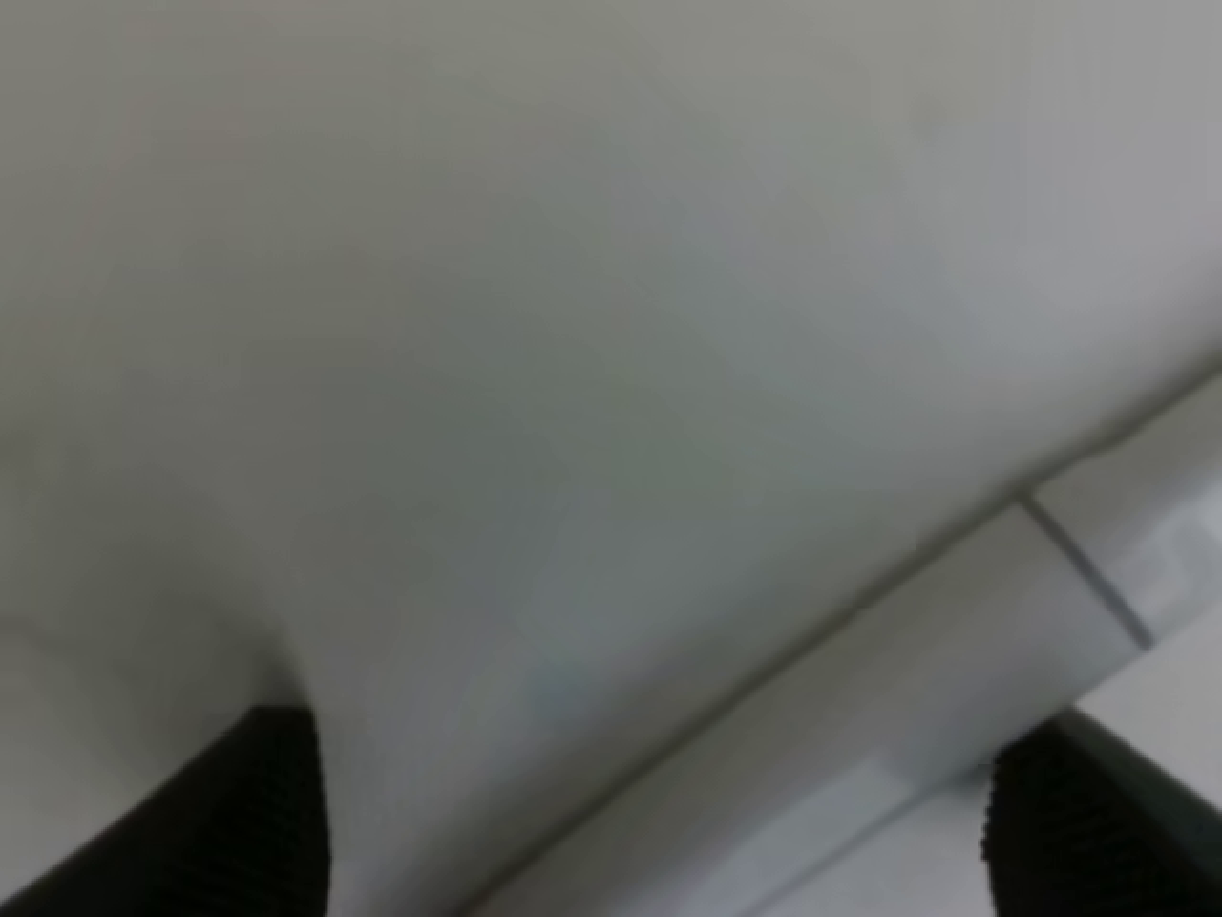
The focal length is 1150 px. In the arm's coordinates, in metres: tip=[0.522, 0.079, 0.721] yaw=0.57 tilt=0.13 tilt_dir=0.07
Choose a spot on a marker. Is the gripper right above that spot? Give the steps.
Marker: at (898, 717)
Where the gripper would land: (649, 733)
Error right in the picture: about 0.027 m
Error up in the picture: about 0.000 m
Picture right, in the arm's axes = (cos(yaw), sin(yaw)) = (cos(0.57), sin(0.57)) = (0.842, 0.540)
Picture up, in the arm's axes = (-sin(yaw), cos(yaw)) = (-0.540, 0.842)
Move = error right * picture right + error up * picture up = 0.027 * (0.842, 0.540) + 0.000 * (-0.540, 0.842) = (0.023, 0.015) m
Target = tip + move = (0.522, 0.079) + (0.023, 0.015) = (0.545, 0.094) m
Length of the move = sqrt(0.023^2 + 0.015^2) = 0.027 m
Lined up (within 0.02 m)? 0.027 >= 0.02, so no
